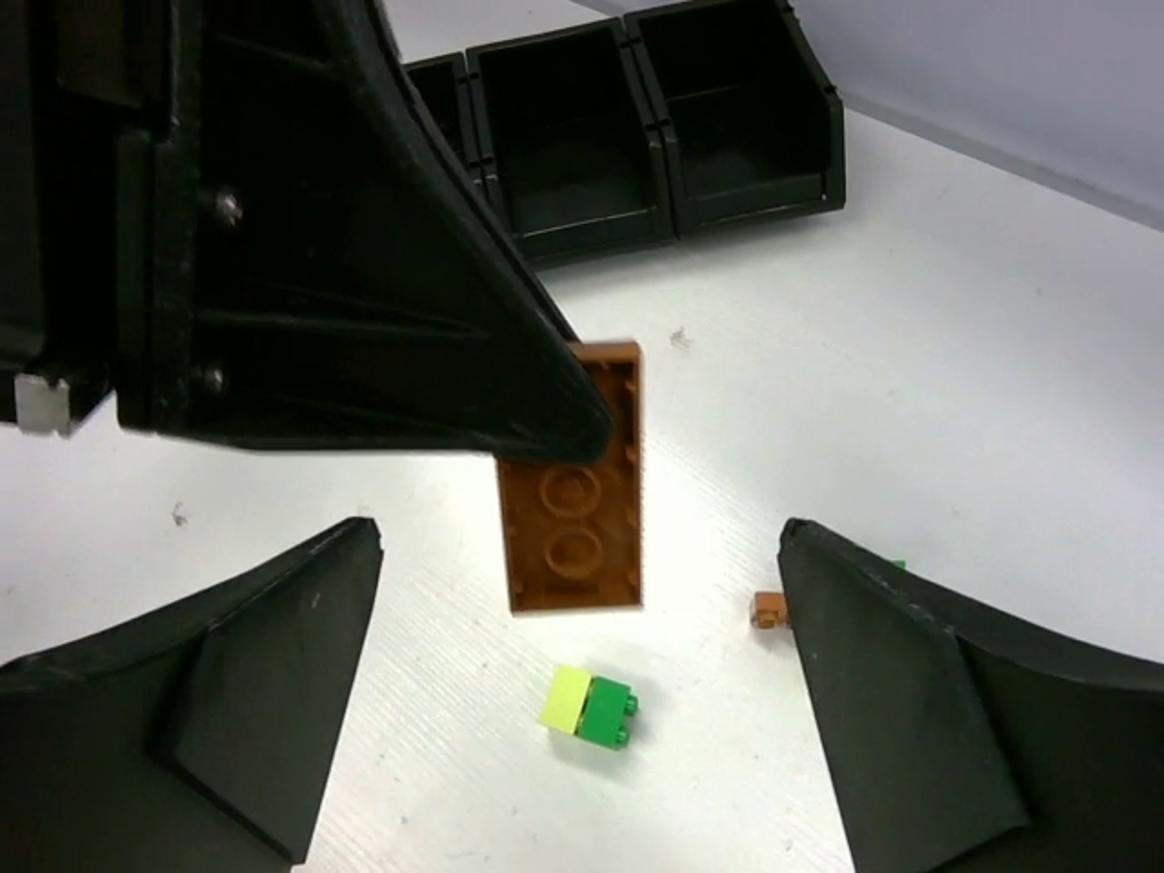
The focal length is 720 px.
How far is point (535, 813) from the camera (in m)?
0.371
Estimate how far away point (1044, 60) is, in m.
0.480
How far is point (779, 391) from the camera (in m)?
0.463
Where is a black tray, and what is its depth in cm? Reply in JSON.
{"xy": [746, 199], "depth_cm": 48.6}
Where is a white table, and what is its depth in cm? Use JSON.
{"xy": [946, 364], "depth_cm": 45.8}
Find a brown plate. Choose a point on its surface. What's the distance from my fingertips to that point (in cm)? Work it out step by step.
Where the fingertips would meet: pixel (576, 534), depth ≈ 14.9 cm
Brown plate: pixel (573, 488), depth ≈ 15.7 cm
Forward = object depth − fingertip depth = 15.7 − 14.9 = 0.8 cm
Right of the fingertips ≈ 0.0 cm
Down from the fingertips ≈ -0.9 cm
Straight-line distance = √(forward² + right² + down²) = √(0.8² + 0.0² + (-0.9)²) = 1.2 cm
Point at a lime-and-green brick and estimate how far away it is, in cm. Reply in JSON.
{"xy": [593, 708], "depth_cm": 36.2}
